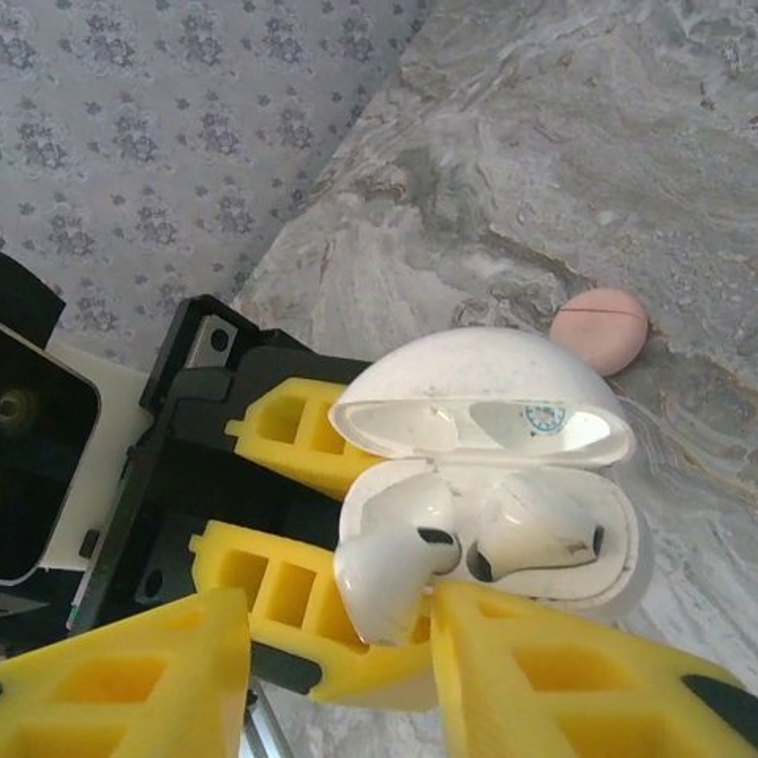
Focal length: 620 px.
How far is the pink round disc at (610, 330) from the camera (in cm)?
33.5
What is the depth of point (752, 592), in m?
0.238
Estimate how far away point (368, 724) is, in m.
0.330
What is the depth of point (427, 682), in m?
0.107
